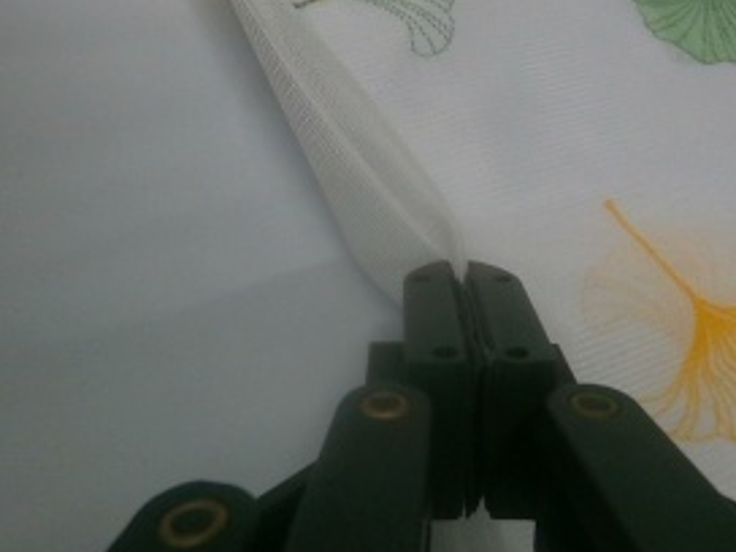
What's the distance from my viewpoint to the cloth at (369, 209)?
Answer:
Maybe 4.6in.
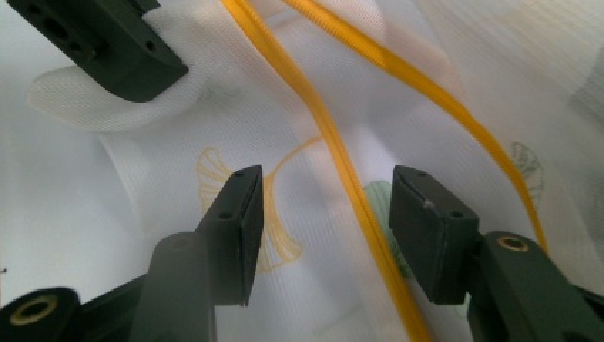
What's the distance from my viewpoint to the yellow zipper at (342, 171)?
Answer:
Maybe 4.0in.
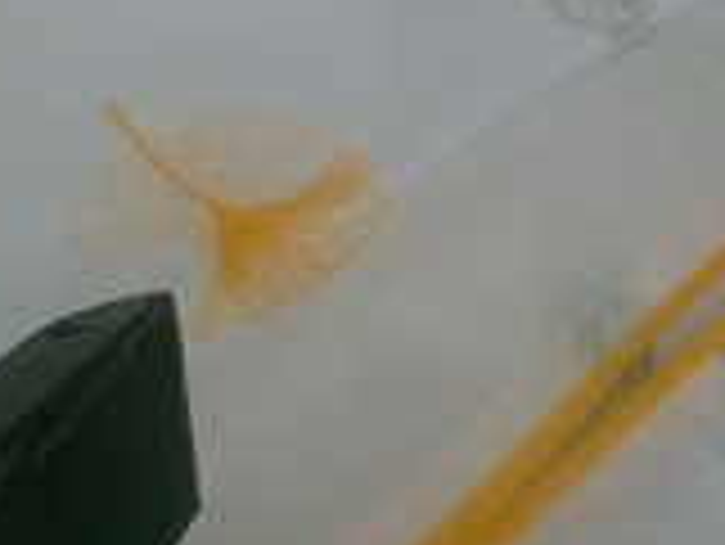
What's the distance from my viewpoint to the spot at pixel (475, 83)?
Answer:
Maybe 8.9in.
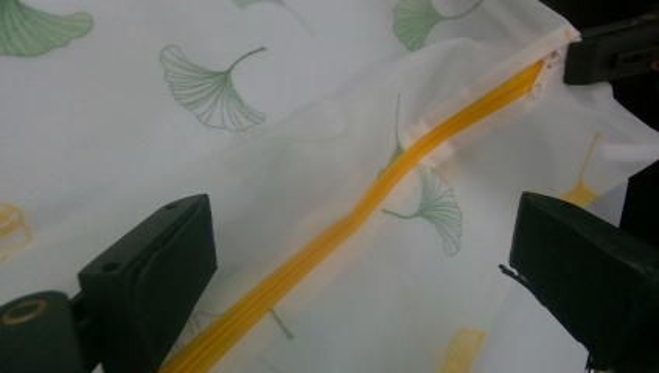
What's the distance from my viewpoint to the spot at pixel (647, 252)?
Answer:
Maybe 2.5in.
